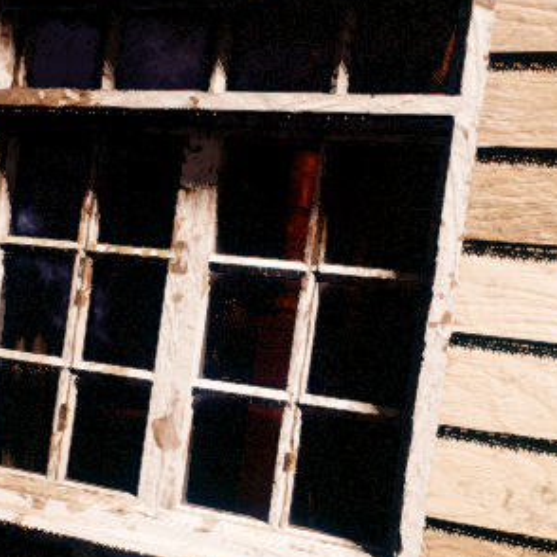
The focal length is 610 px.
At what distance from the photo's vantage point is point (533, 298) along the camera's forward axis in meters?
1.34

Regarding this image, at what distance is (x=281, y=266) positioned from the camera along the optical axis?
62.5 inches

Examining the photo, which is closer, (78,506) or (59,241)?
(78,506)

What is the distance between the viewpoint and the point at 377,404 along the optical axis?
1.56m

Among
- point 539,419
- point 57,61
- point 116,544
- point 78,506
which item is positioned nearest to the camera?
point 539,419

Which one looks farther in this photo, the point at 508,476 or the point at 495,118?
the point at 495,118

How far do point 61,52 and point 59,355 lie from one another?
96cm

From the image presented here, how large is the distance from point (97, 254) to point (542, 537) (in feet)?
4.46

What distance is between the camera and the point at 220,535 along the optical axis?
4.69ft

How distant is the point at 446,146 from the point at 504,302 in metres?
0.41

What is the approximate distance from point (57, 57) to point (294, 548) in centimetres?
167

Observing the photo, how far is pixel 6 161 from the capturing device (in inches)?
74.8

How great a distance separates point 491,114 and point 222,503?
15.5 feet

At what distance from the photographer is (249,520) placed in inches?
59.5

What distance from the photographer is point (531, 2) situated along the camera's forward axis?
147cm

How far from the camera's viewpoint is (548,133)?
1.39 meters

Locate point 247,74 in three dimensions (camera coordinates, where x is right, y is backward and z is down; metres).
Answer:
(-0.08, -1.86, -0.56)

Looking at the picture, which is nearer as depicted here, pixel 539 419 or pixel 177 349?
pixel 539 419

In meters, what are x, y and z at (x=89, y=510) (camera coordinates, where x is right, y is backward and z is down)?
(-0.49, -1.53, 0.61)

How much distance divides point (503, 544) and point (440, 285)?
0.60m

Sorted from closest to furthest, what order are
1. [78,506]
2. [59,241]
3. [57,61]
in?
[78,506] → [59,241] → [57,61]

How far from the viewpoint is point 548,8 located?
145 centimetres

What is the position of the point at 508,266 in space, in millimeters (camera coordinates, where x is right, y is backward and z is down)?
(525, -1375, -19)
